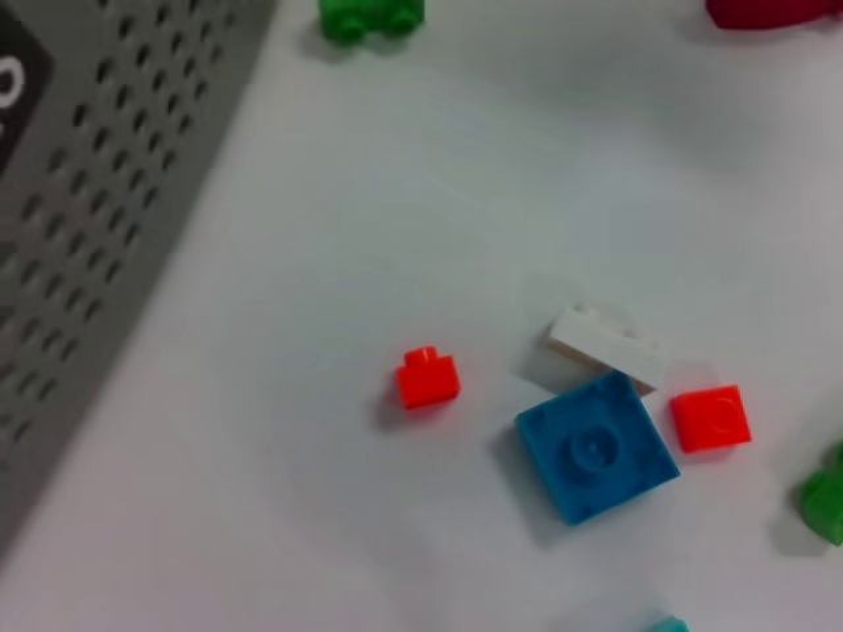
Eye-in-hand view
the blue block located at (596, 447) z-depth (inches): 8.4
width of the blue block located at (596, 447) in scene (inches): 1.3
